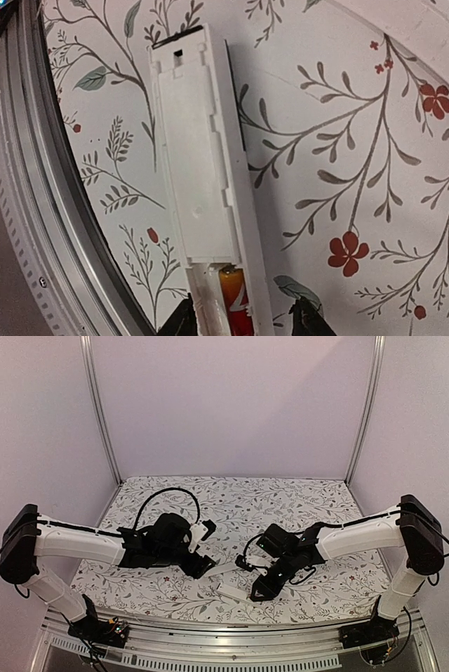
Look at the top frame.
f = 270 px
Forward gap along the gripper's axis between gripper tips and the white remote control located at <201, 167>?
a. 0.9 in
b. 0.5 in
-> a
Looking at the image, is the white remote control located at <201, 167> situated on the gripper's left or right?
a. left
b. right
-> a
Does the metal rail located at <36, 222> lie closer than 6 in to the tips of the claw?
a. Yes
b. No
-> b
